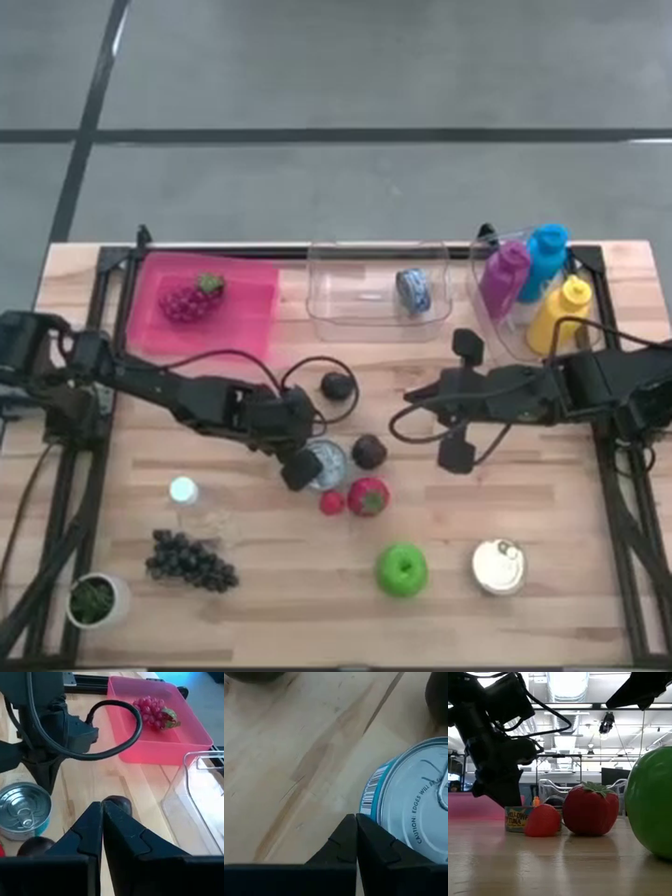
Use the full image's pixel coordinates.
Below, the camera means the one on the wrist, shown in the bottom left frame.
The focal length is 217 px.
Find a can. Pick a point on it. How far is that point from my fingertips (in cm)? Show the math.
Where the fingertips would meet: pixel (106, 812), depth ≈ 10.9 cm
Can: pixel (22, 810), depth ≈ 31.1 cm
Ahead = object depth - fingertip depth = 31.1 - 10.9 = 20.2 cm
Right of the fingertips ≈ -10.2 cm
Down from the fingertips ≈ 3.2 cm
Total distance = √(ahead² + right² + down²) = √(20.2² + (-10.2)² + 3.2²) = 22.9 cm
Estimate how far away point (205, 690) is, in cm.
278.6
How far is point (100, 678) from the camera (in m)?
0.64
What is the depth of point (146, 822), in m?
0.36
